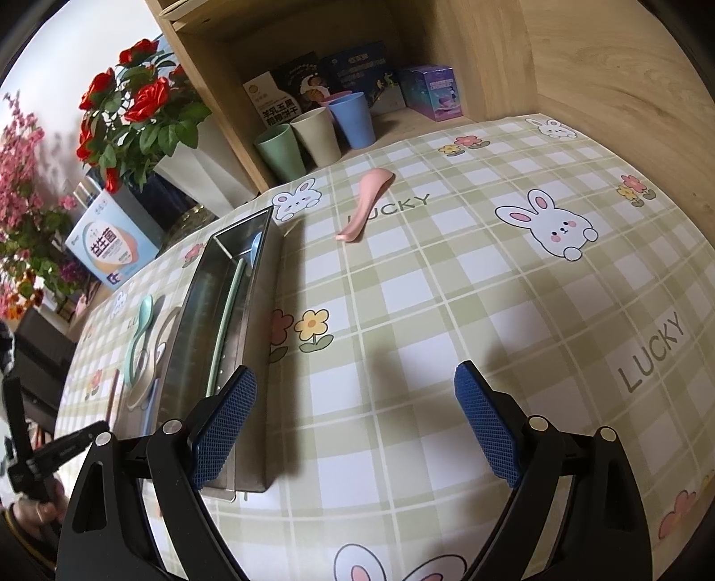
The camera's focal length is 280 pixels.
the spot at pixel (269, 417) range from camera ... 0.181 m
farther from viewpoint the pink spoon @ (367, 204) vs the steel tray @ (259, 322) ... The pink spoon
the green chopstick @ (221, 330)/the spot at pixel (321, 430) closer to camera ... The spot at pixel (321, 430)
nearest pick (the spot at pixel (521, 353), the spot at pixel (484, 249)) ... The spot at pixel (521, 353)
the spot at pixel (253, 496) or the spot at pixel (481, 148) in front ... The spot at pixel (253, 496)
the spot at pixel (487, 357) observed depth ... 0.155 m
